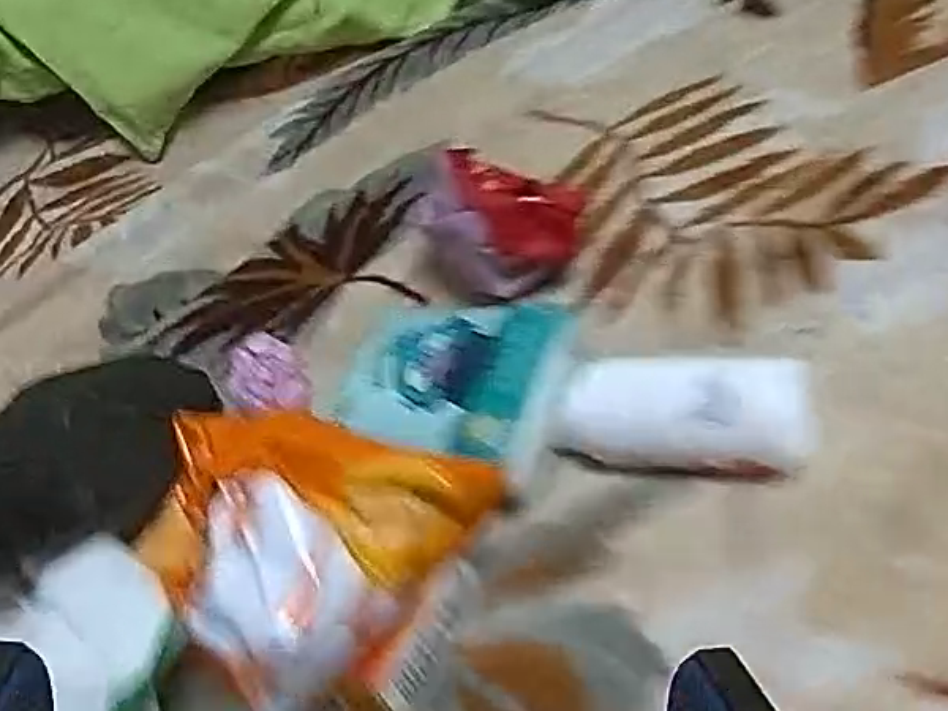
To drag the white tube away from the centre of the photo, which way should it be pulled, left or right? right
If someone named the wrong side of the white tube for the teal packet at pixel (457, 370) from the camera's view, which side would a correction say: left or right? left
